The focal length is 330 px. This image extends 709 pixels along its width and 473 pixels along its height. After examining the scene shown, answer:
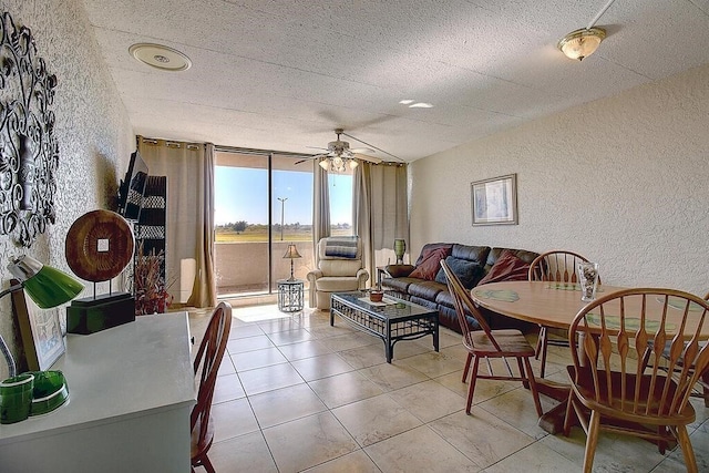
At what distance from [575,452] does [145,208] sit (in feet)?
14.2

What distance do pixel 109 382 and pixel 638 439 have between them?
259cm

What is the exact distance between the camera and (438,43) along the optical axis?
7.34 ft

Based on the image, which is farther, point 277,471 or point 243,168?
point 243,168

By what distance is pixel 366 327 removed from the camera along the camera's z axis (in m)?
3.39

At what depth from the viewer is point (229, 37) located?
215 centimetres

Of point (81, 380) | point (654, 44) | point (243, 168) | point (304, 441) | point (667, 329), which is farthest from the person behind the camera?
point (243, 168)

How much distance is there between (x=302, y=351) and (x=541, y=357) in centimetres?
214

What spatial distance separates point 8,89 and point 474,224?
15.4 ft

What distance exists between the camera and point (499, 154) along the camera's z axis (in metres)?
4.36

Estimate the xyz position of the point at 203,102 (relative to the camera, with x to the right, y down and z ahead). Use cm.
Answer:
(-148, -131, 324)

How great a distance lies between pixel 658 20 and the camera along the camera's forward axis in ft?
6.57

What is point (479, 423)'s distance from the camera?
2033 millimetres

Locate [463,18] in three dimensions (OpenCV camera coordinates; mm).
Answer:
(649, -1298, 1971)

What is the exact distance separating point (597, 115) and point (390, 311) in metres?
2.80

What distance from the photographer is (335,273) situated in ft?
16.9

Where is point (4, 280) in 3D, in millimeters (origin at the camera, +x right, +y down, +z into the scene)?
(-1096, 139, 1039)

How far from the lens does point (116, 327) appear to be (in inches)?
65.9

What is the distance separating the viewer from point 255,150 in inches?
206

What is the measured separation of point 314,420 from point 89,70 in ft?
8.44

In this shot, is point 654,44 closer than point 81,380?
No

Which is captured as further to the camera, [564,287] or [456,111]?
[456,111]

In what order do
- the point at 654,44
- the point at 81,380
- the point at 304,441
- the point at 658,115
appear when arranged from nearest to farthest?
the point at 81,380 < the point at 304,441 < the point at 654,44 < the point at 658,115
